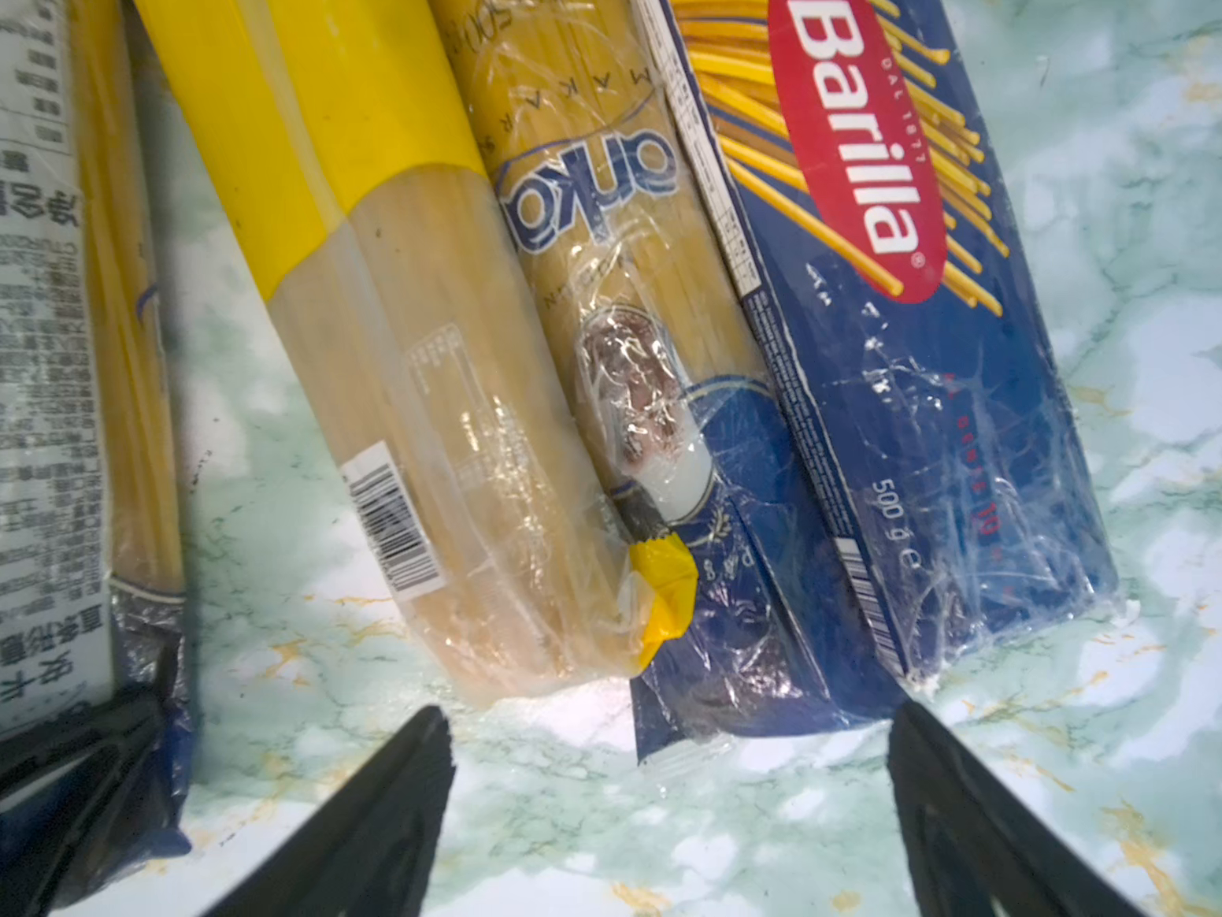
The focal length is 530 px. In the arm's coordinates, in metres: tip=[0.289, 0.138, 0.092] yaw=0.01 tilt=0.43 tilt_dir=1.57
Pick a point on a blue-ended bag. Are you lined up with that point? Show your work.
Blue-ended bag: at (728, 610)
Going straight down, the gripper lands at: (661, 640)
Gap right in the picture ≈ 0.017 m
Gap up in the picture ≈ 0.006 m
Picture right, in the arm's axes = (cos(yaw), sin(yaw)) = (cos(0.01), sin(0.01)) = (1.000, 0.010)
Picture up, in the arm's axes = (-sin(yaw), cos(yaw)) = (-0.010, 1.000)
Move = gap right · picture right + gap up · picture up = 0.017 · (1.000, 0.010) + 0.006 · (-0.010, 1.000) = (0.017, 0.006) m
Target = tip + move = (0.289, 0.138) + (0.017, 0.006) = (0.306, 0.144) m
Length of the move = √(0.017² + 0.006²) = 0.018 m
Lined up (within 0.02 m)? 0.018 < 0.02, so yes
